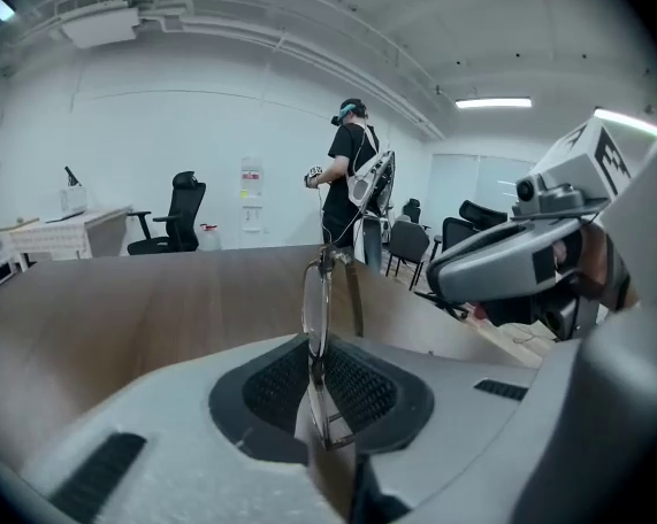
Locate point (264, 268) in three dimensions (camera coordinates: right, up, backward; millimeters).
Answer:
(-175, -19, -455)

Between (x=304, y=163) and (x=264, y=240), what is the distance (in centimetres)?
121.6

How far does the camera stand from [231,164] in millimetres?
1696

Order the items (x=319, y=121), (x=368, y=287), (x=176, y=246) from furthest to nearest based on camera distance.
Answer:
(x=319, y=121), (x=176, y=246), (x=368, y=287)

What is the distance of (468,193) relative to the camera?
2.919 m

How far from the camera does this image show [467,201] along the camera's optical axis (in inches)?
38.07

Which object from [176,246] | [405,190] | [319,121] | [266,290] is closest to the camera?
[266,290]

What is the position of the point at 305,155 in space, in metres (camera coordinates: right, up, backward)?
(-0.306, 1.486, -2.154)

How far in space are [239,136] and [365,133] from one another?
1598mm

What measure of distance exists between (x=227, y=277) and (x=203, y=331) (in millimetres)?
174

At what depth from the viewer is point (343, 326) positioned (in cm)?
30.9

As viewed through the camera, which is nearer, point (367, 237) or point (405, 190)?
point (367, 237)

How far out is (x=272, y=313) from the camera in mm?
305

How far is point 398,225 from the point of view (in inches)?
70.36

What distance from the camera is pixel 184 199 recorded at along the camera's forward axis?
123.9 cm

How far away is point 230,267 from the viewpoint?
423 mm

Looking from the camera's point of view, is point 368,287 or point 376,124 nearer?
point 368,287

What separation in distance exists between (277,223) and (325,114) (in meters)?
1.807

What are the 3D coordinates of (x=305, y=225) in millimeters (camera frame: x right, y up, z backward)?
(-339, 539, -2520)

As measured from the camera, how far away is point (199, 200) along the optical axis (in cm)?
123.2

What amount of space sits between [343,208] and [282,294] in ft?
3.005

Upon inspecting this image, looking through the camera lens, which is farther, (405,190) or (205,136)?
(405,190)

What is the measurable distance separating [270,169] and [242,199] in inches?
22.05
